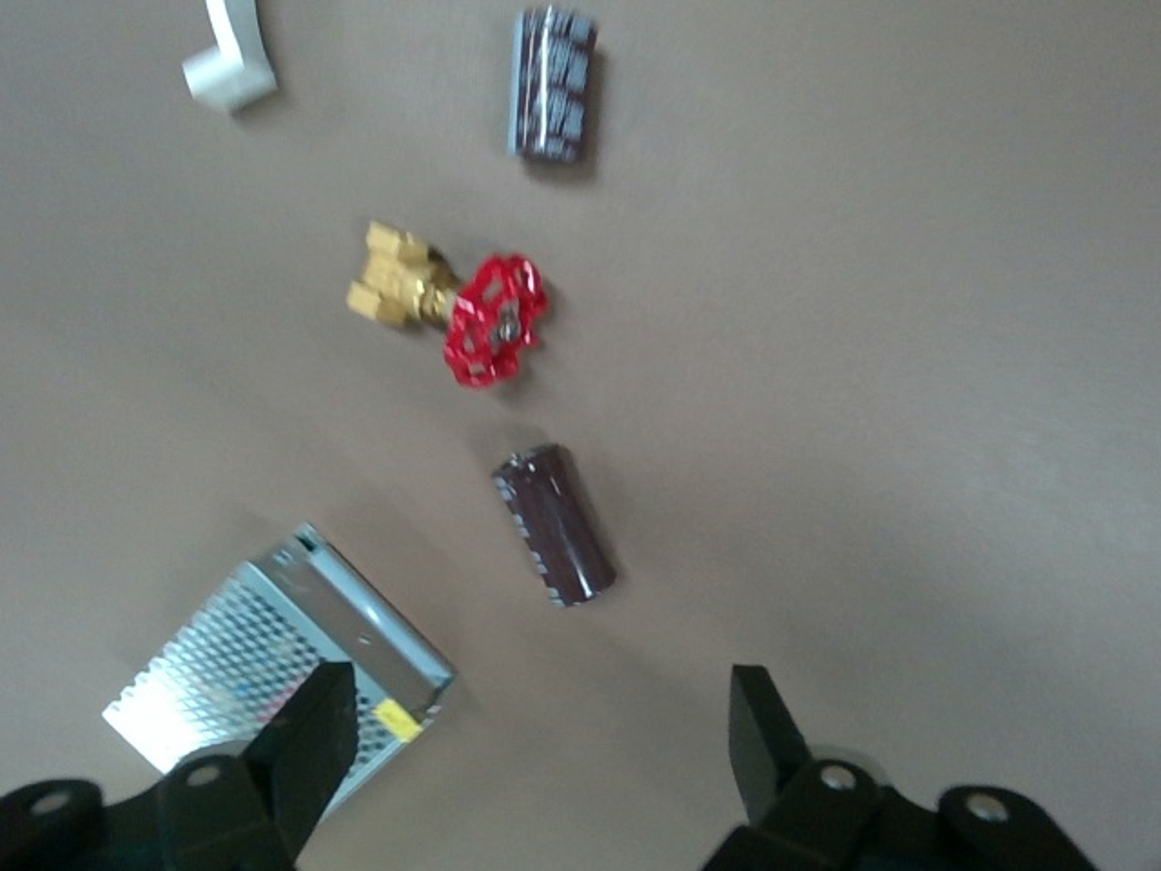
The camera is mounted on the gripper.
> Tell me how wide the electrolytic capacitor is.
Approximately 2.8cm.
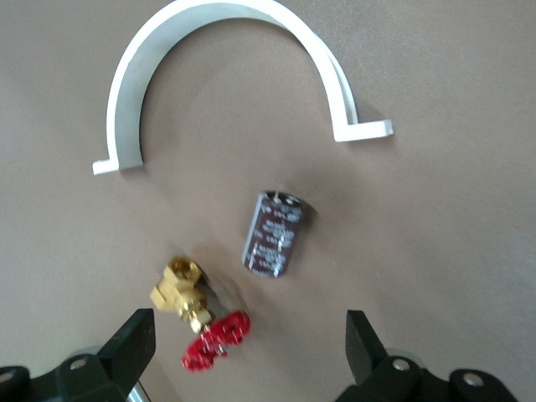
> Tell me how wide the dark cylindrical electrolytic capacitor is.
Approximately 2.8cm.
